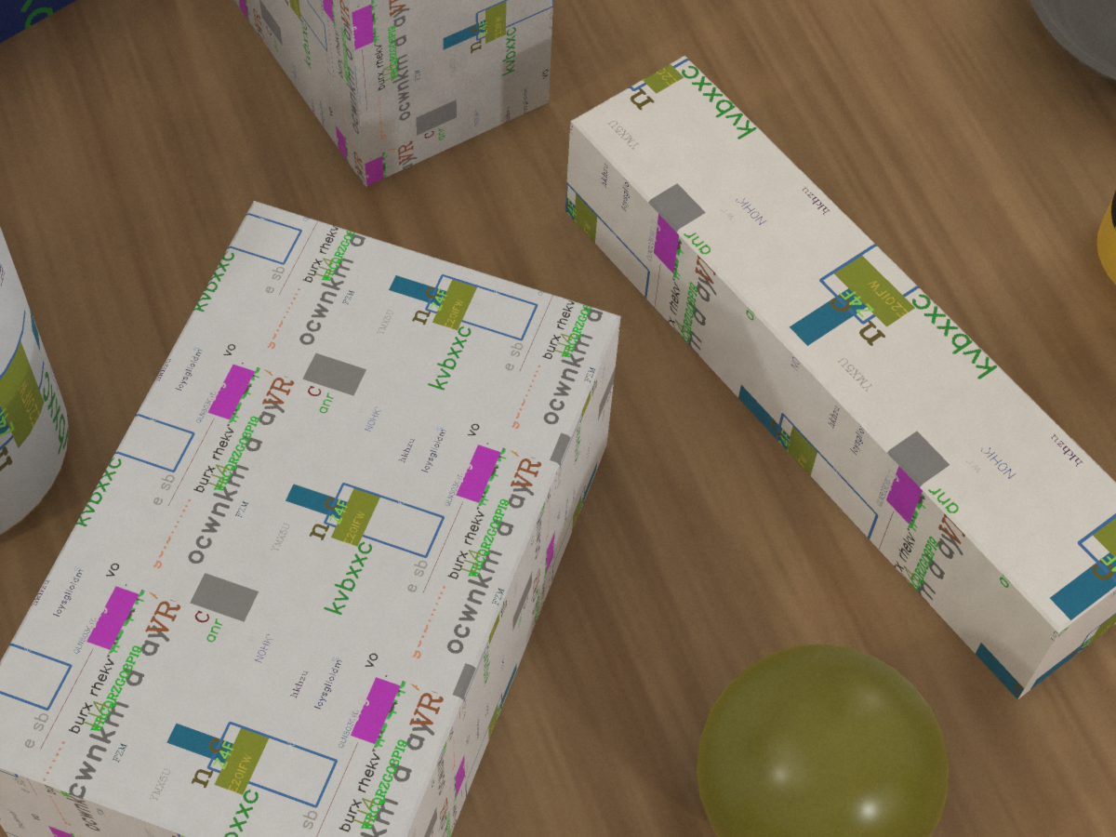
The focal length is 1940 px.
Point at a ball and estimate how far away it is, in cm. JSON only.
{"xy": [822, 750], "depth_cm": 41.6}
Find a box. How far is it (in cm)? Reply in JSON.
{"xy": [853, 371], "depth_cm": 48.2}
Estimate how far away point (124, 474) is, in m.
0.435
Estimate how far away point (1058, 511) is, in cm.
46.3
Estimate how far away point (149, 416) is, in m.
0.443
